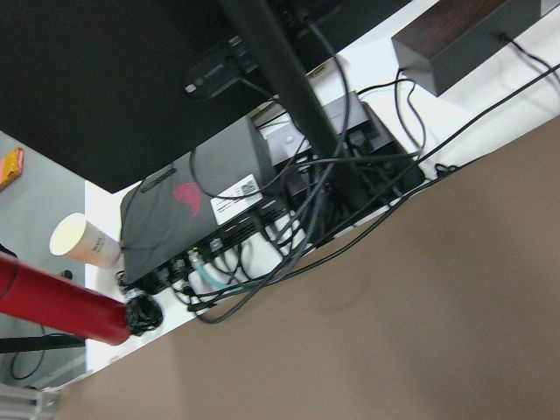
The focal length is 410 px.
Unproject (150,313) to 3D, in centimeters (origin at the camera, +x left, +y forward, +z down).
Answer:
(20.2, 63.7, 15.8)

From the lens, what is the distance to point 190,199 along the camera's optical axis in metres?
0.663

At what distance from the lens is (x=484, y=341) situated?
1.087ft

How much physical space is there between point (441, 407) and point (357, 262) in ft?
0.492

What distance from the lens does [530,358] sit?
31.8 cm

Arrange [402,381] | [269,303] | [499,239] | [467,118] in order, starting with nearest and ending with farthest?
[402,381] → [499,239] → [269,303] → [467,118]

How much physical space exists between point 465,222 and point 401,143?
0.690 ft

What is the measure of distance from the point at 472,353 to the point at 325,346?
0.125 metres

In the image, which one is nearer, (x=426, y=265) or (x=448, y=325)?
(x=448, y=325)

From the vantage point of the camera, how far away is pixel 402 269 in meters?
0.392

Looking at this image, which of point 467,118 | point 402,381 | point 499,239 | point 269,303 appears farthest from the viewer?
point 467,118

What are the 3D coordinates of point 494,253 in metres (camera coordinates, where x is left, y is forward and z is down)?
(-0.195, 0.370, 0.037)

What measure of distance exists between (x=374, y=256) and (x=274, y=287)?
0.115 m

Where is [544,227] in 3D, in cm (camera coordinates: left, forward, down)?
(-23.8, 36.5, 1.3)

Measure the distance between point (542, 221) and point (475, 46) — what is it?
1.029ft

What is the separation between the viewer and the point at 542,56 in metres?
0.559

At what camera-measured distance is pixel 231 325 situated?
441mm

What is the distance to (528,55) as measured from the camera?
56.0 cm

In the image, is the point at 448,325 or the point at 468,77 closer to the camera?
the point at 448,325

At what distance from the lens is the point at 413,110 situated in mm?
606

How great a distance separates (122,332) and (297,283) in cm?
36.1

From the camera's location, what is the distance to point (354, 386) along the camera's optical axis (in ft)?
1.159

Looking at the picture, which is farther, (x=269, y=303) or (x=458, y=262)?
(x=269, y=303)
